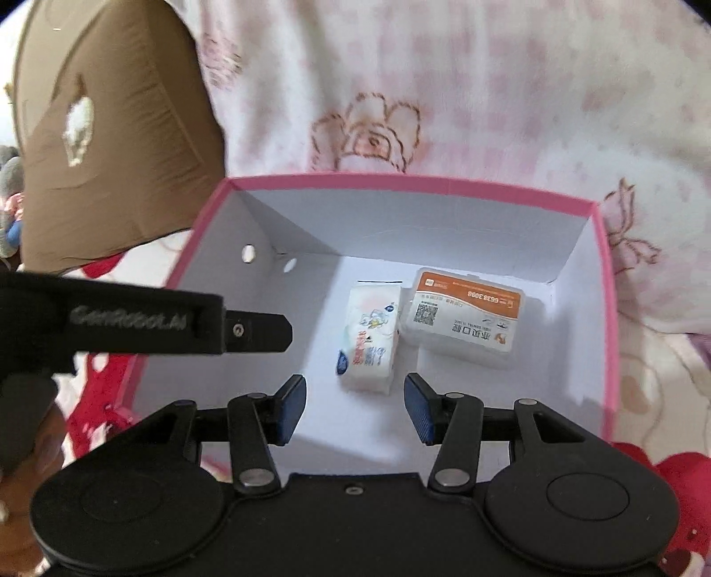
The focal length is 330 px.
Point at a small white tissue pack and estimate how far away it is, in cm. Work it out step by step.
Position in the image: (369, 342)
Edges: (363, 391), (374, 282)
Apparent size = sqrt((374 - 363)^2 + (391 - 282)^2) = 110 px
Real size: about 8.8 cm
Depth = focal length * real size / apparent size = 330 * 8.8 / 110 = 26.4 cm
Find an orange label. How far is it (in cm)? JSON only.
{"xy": [474, 293], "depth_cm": 23.1}
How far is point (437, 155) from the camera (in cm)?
22.3
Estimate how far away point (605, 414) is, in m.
0.117
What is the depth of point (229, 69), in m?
0.221
